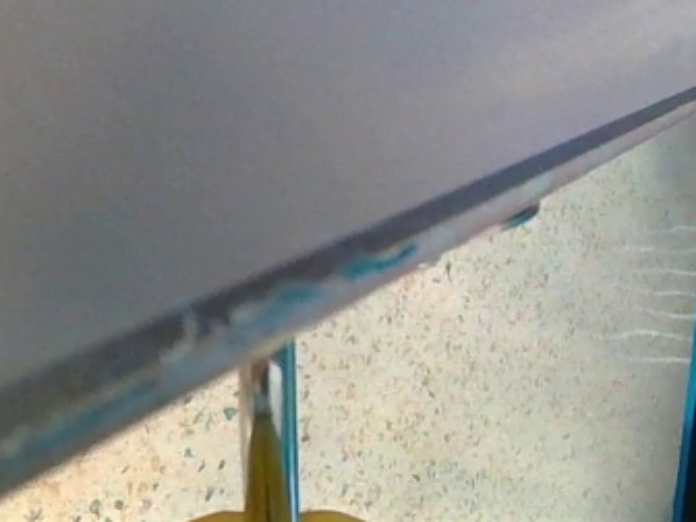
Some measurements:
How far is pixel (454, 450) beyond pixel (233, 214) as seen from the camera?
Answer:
22.2 centimeters.
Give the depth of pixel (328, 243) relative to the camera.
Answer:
6.8 centimeters.
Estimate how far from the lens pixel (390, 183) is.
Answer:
7.4 centimeters.
